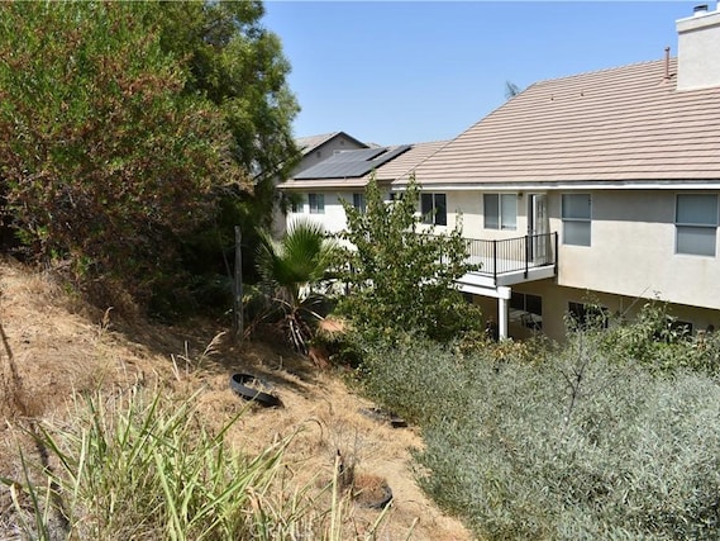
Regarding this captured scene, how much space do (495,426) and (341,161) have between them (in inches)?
985

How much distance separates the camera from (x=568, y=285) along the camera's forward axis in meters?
15.6

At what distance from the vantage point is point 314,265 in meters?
13.4

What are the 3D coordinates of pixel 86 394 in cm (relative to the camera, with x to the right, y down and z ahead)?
(-179, 81, 391)

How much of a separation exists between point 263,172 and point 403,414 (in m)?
8.17

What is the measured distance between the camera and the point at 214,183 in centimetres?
1067

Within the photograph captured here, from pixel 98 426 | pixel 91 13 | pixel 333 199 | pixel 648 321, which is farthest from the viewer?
pixel 333 199

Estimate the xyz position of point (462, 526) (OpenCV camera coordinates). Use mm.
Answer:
(1126, 2810, 6597)

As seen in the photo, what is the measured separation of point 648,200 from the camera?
13594mm

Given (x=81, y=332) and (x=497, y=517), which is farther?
(x=81, y=332)

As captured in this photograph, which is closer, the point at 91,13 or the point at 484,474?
the point at 484,474

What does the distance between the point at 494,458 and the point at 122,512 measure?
4257 millimetres

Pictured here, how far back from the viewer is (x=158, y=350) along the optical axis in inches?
396

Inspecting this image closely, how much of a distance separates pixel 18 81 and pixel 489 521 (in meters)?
8.40

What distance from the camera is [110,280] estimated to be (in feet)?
33.5

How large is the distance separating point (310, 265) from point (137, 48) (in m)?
5.67

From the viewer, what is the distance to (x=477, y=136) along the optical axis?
64.1 feet

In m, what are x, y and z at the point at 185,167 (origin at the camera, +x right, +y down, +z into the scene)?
(-2.80, -1.64, 9.57)

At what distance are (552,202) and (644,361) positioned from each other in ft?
18.2

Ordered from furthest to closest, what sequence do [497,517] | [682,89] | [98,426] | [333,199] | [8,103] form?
[333,199]
[682,89]
[8,103]
[497,517]
[98,426]

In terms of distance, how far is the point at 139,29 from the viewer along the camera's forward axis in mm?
10144

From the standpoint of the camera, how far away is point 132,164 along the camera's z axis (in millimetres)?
9007

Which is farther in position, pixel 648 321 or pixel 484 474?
pixel 648 321
